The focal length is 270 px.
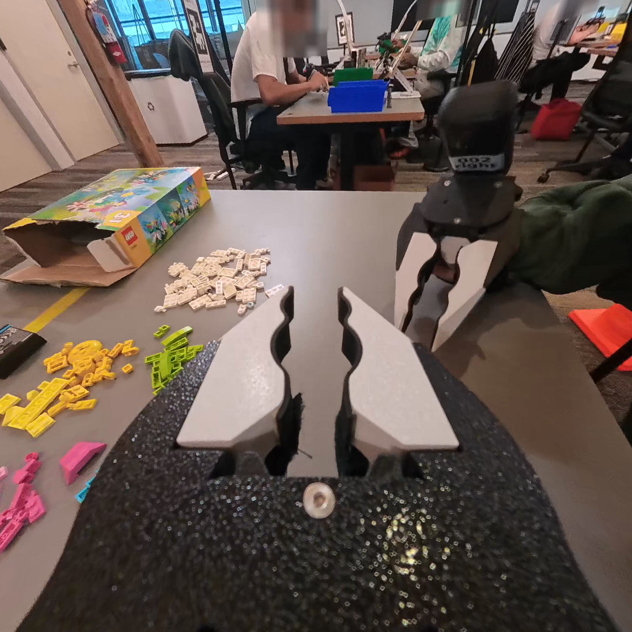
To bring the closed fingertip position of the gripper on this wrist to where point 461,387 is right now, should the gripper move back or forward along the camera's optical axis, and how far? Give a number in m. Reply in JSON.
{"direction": "back", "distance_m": 0.074}

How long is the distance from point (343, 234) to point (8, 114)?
14.991 feet

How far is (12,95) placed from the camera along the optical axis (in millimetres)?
2761

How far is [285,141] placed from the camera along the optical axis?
1726 mm

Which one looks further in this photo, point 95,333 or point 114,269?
point 114,269

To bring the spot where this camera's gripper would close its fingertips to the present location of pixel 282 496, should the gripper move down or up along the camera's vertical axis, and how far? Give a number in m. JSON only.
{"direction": "down", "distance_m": 0.049}

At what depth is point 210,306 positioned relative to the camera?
0.32 m

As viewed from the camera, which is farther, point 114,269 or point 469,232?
point 114,269

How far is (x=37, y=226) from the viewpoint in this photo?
397 mm

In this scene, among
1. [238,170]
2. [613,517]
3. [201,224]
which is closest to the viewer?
[613,517]

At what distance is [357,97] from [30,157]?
154.67 inches

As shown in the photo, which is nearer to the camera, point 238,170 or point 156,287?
point 156,287

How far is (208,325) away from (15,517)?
7.70 inches

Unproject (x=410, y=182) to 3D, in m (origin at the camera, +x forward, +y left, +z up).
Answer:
(2.286, -0.813, 1.148)

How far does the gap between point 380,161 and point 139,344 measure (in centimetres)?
202.6

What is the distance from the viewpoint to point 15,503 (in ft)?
0.61

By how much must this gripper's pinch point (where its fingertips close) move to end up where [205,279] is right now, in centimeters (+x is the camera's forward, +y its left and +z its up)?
(21.0, 15.1, 3.4)

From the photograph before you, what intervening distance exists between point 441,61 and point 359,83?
4.301 feet

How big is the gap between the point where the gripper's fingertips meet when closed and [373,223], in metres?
0.34

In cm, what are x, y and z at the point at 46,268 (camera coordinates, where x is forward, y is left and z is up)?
(40.9, 41.6, 7.3)

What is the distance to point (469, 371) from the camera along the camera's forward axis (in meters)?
0.24

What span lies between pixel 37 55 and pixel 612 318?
5.58 meters

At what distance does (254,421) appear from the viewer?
0.07 m

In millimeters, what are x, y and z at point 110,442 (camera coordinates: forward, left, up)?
(219, 169, -105)

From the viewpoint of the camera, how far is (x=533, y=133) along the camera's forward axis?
2955 mm

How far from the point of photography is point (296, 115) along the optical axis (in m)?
1.40

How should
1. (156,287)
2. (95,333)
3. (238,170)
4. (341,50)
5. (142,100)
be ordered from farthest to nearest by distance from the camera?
(341,50) → (142,100) → (238,170) → (156,287) → (95,333)
